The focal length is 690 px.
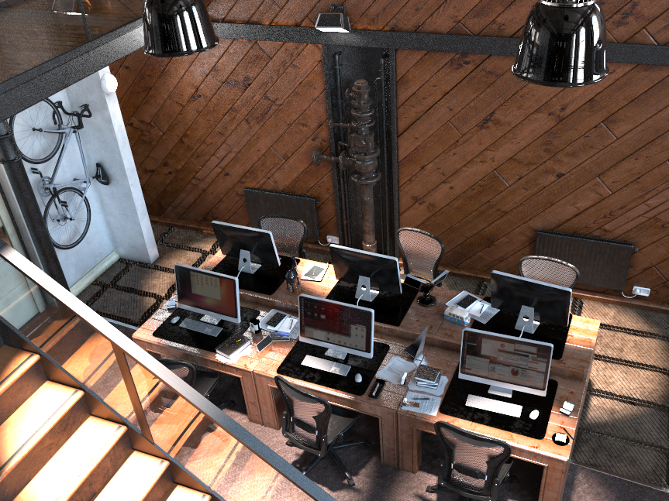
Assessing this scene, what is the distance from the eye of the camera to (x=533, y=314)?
6.18 meters

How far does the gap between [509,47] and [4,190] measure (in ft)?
18.0

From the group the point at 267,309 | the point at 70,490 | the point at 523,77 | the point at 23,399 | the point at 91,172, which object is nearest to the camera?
the point at 523,77

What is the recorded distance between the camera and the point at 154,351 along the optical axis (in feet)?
21.8

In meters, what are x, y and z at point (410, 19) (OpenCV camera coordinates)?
(0.76, -2.31, 6.91)

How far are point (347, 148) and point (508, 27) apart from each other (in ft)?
7.81

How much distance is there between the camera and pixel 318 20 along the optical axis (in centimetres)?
706

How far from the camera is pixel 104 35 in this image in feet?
21.2

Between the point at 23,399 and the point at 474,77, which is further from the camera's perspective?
the point at 474,77

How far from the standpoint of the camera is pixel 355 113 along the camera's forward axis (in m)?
7.49

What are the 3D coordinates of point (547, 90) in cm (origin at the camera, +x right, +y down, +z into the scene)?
(209, -157, 675)

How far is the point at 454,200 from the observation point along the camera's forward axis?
784 centimetres

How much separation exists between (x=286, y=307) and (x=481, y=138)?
8.95ft

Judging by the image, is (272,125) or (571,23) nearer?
(571,23)

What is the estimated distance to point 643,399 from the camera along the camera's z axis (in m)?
6.48

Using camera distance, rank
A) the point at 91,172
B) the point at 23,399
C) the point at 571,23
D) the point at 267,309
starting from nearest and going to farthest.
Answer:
the point at 571,23 → the point at 23,399 → the point at 267,309 → the point at 91,172

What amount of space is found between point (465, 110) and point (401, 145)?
0.86 metres

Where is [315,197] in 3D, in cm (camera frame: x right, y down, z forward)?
(-23, -65, 854)

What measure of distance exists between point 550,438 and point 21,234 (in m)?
6.04

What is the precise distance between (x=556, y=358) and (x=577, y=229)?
2.00 m

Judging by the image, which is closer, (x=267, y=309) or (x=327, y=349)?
(x=327, y=349)

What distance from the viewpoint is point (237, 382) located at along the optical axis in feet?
23.2

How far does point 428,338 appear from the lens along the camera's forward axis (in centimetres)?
622
